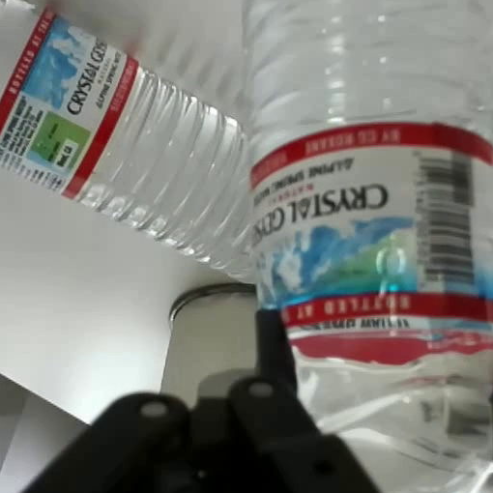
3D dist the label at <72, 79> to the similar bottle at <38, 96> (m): 0.014
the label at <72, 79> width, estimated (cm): 4.0
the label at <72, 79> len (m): 0.061
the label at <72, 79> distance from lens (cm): 26.6
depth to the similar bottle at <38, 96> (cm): 26.2
